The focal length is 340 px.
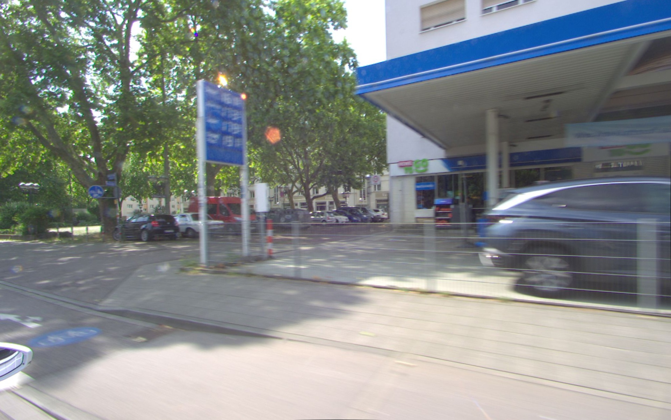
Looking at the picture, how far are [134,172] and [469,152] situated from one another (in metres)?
63.7

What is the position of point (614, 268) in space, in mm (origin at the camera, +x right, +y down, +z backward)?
(3519, 627, -4338)

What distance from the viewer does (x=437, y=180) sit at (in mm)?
19180

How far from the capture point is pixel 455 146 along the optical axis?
17591mm

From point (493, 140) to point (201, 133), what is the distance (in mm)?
8837

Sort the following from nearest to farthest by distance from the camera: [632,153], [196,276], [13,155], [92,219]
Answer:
[196,276], [632,153], [13,155], [92,219]

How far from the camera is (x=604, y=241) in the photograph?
445 centimetres

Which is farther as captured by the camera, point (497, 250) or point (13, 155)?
point (13, 155)

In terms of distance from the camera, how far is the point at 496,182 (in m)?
11.1

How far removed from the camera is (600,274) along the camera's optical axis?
4488 mm

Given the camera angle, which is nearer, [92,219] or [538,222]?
[538,222]

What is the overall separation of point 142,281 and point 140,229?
13863 mm

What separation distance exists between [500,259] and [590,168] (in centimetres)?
1431

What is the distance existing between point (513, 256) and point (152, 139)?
985 inches

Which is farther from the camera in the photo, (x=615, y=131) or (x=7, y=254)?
(x=7, y=254)

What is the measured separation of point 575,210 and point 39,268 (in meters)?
13.1

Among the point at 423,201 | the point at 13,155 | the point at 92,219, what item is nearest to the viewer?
the point at 423,201

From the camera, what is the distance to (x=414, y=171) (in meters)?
19.6

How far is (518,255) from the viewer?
4694mm

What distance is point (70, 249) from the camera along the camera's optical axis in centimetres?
1480

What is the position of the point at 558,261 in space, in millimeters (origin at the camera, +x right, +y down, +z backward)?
(2894, 567, -4458)

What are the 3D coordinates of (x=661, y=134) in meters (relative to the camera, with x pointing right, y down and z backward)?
(8.62, -2.07, -9.09)

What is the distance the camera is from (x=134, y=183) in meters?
61.5
